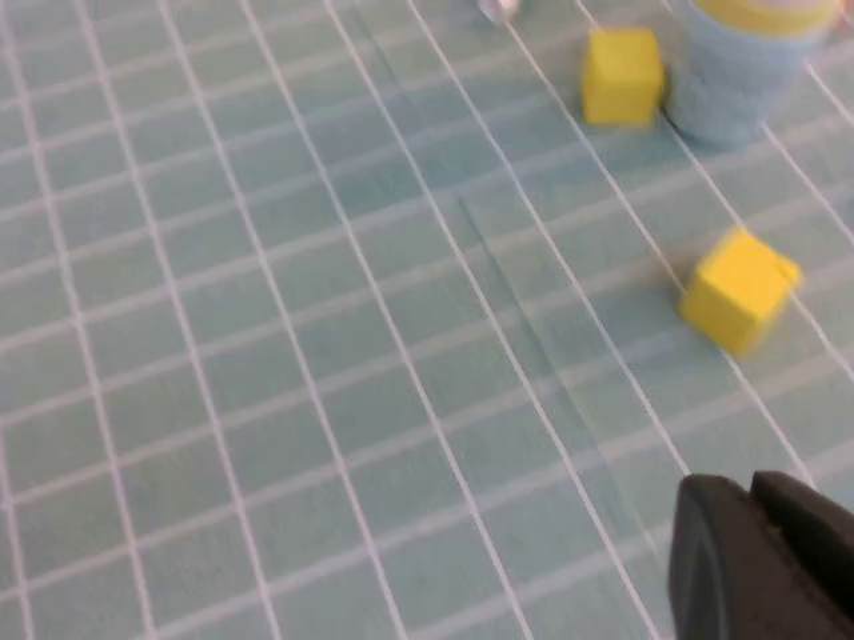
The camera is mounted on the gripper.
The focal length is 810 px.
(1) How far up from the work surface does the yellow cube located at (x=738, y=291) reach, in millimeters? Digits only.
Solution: 37
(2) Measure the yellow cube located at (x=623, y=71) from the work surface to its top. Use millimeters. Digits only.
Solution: 40
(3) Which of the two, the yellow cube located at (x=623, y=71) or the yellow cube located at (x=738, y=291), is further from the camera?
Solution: yellow cube located at (x=623, y=71)
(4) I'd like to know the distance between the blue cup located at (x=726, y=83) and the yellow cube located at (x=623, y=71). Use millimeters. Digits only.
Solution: 56
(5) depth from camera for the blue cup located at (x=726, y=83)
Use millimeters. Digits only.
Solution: 407
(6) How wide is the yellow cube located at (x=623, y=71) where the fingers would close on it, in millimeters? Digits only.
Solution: 46
